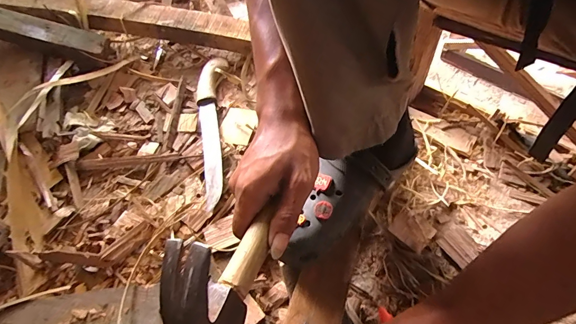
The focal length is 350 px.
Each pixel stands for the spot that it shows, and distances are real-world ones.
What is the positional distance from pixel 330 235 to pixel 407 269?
6.05 inches

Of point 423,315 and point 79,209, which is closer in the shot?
point 423,315

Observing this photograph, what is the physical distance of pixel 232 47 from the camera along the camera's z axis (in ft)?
2.51

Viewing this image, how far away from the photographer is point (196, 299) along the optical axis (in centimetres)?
21.9

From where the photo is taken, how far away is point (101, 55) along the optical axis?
72.5cm

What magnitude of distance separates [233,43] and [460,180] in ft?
1.71

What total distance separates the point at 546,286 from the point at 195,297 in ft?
0.79

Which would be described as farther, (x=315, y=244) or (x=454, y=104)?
(x=454, y=104)

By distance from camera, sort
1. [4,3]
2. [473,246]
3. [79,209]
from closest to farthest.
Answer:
1. [473,246]
2. [79,209]
3. [4,3]

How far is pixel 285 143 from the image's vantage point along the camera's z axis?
0.30m

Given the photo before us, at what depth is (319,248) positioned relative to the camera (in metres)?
0.38

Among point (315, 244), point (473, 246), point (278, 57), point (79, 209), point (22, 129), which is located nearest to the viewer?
point (278, 57)

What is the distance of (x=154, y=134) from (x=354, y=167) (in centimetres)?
42.2

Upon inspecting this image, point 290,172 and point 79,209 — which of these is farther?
point 79,209

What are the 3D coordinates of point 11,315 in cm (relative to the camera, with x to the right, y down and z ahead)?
(-36.2, 20.1, 45.1)

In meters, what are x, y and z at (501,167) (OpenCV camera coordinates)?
(0.339, 0.008, 0.556)

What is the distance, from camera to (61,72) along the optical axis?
69.4 centimetres

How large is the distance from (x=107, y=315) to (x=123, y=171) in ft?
0.80

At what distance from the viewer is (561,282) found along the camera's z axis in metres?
0.24

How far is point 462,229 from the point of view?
1.654 feet

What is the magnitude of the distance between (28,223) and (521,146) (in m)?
0.79

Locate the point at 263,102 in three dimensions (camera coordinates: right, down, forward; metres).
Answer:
(-0.024, -0.058, 0.337)

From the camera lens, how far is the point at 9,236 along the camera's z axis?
0.52 meters
